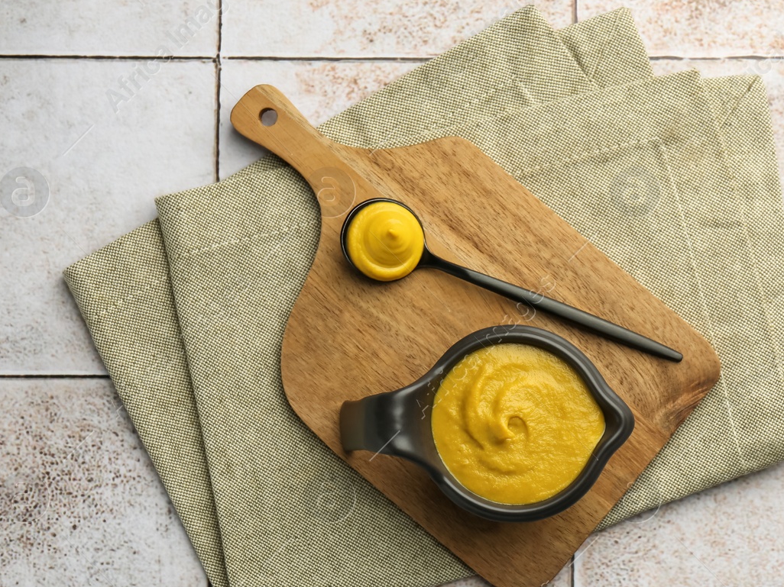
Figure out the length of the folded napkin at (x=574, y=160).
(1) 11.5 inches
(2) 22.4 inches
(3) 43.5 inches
1
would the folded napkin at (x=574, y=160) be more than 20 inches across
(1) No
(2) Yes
1
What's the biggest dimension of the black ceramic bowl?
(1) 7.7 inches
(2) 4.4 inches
2
